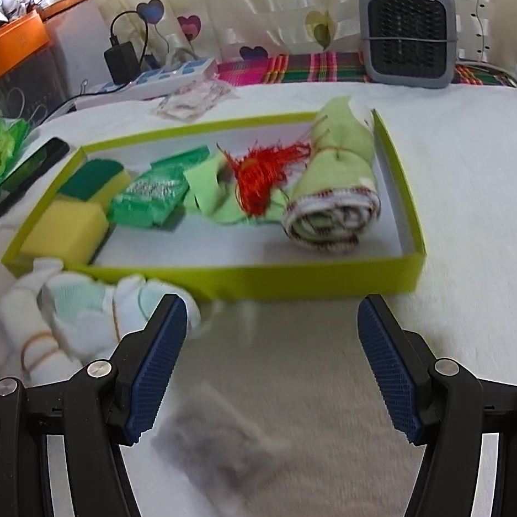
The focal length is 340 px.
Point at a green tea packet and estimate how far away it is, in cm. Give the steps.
Pixel: (156, 197)
Edge pixels: (124, 225), (207, 147)
Span in the image = √((207 − 124)² + (225 − 147)²) = 114 px
True span ≈ 8.4 cm
Depth = focal length × true span / span in the image = 340 × 8.4 / 114 = 25.1 cm
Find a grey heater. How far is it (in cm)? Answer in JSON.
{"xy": [407, 35], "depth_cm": 33.2}
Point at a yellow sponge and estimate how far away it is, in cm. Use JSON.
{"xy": [68, 227], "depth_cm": 20.9}
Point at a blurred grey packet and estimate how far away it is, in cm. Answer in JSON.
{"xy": [222, 446], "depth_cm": 12.9}
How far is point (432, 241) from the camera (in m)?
0.195
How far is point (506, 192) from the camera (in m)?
0.213
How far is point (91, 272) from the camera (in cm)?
17.4
